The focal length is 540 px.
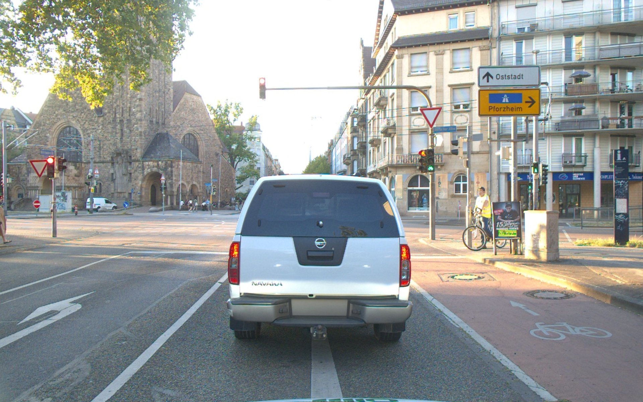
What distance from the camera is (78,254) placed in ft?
50.0

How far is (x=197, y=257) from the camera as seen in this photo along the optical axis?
43.9 ft

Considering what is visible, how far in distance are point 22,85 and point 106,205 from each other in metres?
52.0

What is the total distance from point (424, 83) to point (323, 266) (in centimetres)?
4774

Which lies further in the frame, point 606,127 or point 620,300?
point 606,127

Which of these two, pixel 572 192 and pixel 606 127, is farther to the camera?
pixel 572 192

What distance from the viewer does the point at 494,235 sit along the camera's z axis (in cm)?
1568

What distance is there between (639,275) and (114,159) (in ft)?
255

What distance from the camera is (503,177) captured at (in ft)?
158

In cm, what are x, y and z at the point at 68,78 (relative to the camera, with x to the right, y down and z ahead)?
(-1231, -542, 2572)

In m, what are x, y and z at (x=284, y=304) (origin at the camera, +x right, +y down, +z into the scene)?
(-0.39, 0.93, 4.95)

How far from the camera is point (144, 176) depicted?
250 feet

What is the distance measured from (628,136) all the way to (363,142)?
1403 inches

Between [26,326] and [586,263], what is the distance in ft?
31.8

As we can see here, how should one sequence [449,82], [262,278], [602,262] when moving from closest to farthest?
1. [262,278]
2. [602,262]
3. [449,82]

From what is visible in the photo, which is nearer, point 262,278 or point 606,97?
point 262,278

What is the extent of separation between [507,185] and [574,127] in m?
7.14

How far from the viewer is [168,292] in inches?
342

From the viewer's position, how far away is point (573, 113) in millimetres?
46247

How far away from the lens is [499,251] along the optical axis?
1391cm

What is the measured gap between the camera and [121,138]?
77.7 metres

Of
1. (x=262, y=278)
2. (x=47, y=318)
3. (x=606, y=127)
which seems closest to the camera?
(x=262, y=278)

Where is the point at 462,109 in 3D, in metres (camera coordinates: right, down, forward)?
(12.42, -7.72, 49.50)
